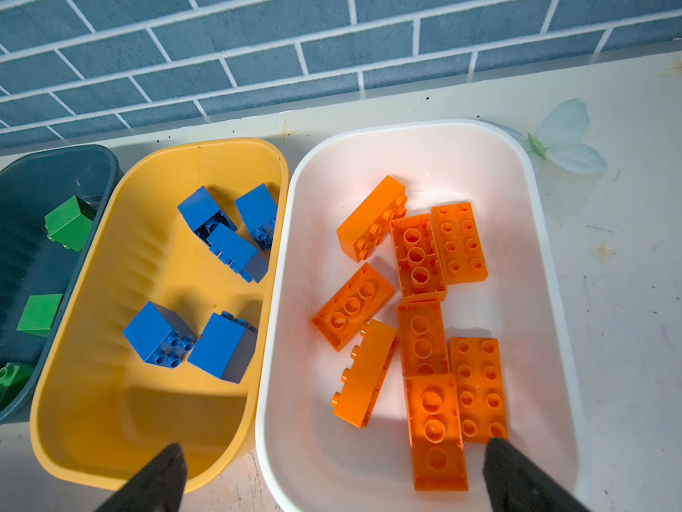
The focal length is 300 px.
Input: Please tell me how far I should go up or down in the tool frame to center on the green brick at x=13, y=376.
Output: Down: 9.9 cm.
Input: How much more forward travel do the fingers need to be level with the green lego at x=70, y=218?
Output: About 25.2 cm.
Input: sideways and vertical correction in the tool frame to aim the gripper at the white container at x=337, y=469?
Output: Right: 0.6 cm; down: 11.9 cm.
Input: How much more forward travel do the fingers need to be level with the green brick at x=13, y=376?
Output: About 14.2 cm.
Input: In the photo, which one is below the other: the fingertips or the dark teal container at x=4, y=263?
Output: The fingertips.
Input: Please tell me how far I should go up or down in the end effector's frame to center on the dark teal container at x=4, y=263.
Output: Down: 4.1 cm.
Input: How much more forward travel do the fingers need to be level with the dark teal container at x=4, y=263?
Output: About 23.6 cm.
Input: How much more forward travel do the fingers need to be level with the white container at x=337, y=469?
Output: About 7.4 cm.
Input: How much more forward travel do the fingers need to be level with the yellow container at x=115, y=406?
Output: About 12.4 cm.
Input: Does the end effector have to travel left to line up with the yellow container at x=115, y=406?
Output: Yes
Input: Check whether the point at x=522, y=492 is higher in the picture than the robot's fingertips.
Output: No.
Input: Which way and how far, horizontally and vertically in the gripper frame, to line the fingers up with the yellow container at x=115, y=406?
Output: Left: 17.8 cm; down: 11.4 cm.
